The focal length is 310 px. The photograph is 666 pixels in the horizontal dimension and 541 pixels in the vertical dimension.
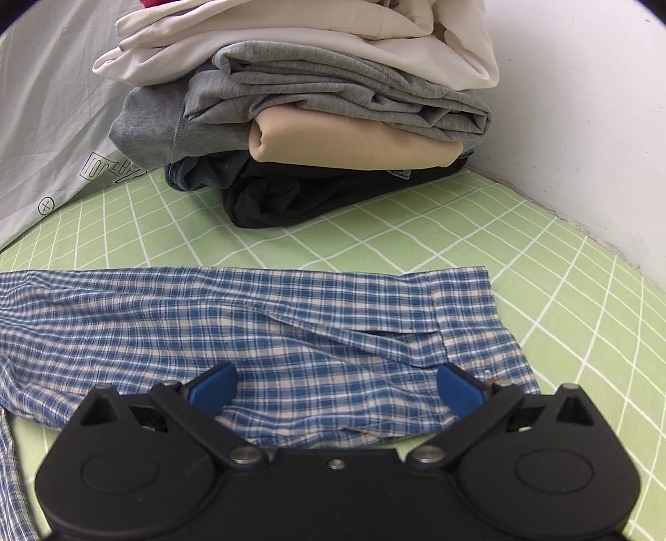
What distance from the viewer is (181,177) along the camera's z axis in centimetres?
20.8

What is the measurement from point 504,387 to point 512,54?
1.265 ft

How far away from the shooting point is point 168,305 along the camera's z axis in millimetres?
152

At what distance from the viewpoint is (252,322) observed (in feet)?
0.490

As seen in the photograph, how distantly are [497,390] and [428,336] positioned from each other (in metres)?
0.071

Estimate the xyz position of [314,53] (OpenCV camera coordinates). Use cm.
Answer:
(-1.5, -13.6, 14.1)

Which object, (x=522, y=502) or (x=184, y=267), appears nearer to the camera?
(x=522, y=502)

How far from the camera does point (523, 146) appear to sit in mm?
304

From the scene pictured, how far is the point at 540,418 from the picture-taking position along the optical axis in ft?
0.200

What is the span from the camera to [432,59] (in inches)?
6.78

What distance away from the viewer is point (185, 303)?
0.153 m

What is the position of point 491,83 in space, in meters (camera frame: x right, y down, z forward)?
(0.123, -0.166, 0.187)

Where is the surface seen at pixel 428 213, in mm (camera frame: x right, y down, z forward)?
(84, -72, 278)

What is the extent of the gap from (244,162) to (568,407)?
0.255 metres

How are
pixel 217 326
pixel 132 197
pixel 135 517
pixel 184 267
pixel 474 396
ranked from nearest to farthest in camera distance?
pixel 135 517 → pixel 474 396 → pixel 217 326 → pixel 184 267 → pixel 132 197

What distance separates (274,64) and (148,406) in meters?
0.177

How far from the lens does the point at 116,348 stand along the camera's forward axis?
150 mm

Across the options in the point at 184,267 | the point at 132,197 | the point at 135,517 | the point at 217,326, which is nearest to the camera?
the point at 135,517

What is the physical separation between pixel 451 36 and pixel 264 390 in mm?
276

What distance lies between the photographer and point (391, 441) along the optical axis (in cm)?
12.4

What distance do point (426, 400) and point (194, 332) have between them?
11.8 cm

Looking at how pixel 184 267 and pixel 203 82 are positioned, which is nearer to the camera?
pixel 203 82
